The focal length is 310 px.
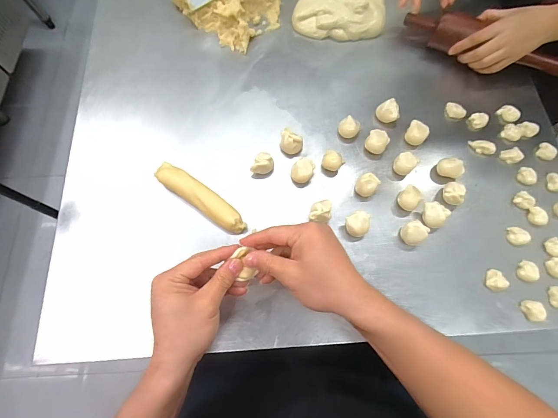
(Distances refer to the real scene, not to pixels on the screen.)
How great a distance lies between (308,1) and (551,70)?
1.448 ft

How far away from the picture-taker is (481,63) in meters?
0.52

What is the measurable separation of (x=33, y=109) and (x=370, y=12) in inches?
57.60

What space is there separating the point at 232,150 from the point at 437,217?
1.064ft

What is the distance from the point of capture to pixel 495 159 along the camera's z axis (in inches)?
19.68

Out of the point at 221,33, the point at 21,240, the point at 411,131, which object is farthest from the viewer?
the point at 21,240

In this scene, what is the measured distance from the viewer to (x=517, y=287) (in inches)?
17.01

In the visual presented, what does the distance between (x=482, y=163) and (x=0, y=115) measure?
164.1 centimetres

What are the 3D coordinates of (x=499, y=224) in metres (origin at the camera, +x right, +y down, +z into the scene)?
(0.336, 0.024, 0.465)

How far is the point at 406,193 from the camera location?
45.0 cm

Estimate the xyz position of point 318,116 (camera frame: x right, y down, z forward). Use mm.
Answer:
(67, -158, 520)

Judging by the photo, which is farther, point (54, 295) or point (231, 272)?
point (54, 295)

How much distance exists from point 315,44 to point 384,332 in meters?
0.51

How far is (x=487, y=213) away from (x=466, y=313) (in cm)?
16.1

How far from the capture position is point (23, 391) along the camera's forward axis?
1142 mm

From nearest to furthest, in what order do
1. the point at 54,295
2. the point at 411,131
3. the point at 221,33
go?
the point at 54,295, the point at 411,131, the point at 221,33

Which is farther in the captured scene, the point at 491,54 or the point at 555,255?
the point at 491,54

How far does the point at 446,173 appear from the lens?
0.48m

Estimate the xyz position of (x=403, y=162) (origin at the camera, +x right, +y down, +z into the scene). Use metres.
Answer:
(0.191, -0.071, 0.468)

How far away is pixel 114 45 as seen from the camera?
1.811 feet

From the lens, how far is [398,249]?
450mm

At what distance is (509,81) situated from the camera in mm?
551

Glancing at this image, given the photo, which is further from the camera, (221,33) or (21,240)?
(21,240)
